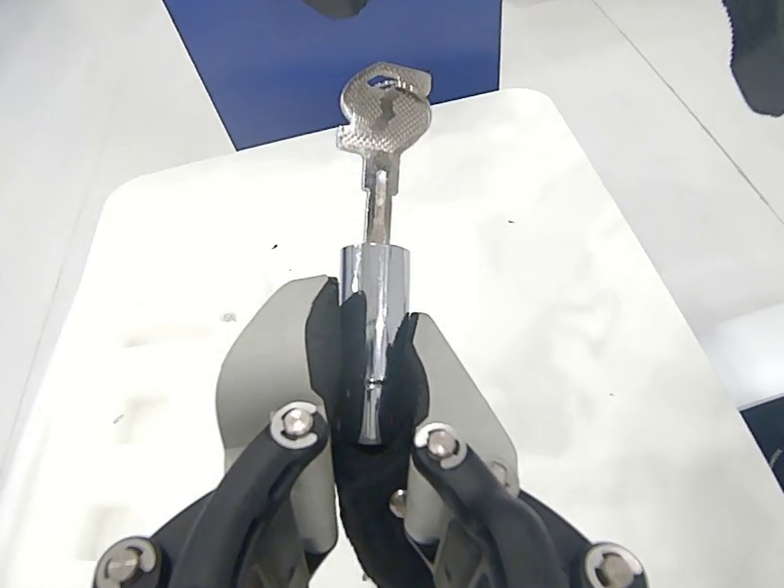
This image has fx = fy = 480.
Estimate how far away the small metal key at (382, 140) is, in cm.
13.3
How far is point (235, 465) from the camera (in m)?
0.081
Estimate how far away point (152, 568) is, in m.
0.070
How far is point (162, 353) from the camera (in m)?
0.436
